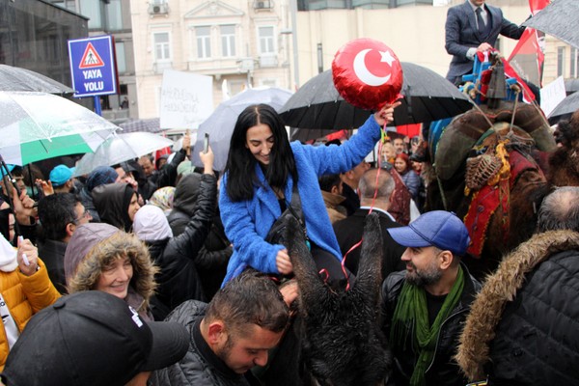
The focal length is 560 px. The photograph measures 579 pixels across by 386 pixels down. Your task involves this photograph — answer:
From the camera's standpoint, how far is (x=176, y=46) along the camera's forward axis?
43.5m

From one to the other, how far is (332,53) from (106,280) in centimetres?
2942

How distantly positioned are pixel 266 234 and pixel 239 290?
83 centimetres

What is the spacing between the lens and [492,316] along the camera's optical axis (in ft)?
7.42

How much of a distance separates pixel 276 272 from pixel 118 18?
50.4 meters

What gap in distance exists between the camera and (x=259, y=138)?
3.23 m

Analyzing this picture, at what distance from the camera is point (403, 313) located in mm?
3174

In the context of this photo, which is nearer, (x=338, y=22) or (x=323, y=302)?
(x=323, y=302)

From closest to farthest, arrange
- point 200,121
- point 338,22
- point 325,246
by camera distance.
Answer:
point 325,246
point 200,121
point 338,22

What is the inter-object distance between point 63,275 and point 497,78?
3815 millimetres

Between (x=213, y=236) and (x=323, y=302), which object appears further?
(x=213, y=236)

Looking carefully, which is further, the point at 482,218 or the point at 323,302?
the point at 482,218

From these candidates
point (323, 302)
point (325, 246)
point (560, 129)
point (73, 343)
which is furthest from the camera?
point (560, 129)

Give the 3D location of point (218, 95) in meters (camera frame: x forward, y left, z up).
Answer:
(43.06, 5.43, 7.49)

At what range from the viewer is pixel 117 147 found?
27.1ft

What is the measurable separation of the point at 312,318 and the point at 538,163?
10.2ft

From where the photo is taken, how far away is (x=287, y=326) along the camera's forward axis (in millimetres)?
2664

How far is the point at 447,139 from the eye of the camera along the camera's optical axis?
486cm

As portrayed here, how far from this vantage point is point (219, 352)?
7.86 feet

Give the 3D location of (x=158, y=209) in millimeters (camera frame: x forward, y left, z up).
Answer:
(4621, 1073, -139)

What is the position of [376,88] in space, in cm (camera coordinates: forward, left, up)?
(336, -52, 63)

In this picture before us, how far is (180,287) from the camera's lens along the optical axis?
453cm

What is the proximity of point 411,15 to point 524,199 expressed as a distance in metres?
29.2
